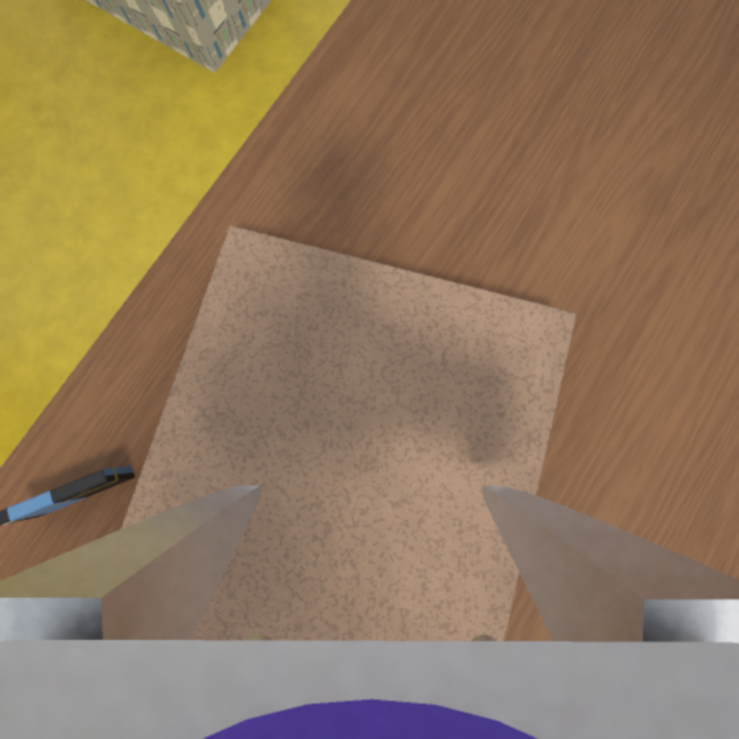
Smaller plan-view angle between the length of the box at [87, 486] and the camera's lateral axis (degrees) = 22 degrees
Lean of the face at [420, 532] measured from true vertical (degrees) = 90 degrees
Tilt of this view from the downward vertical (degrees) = 10 degrees
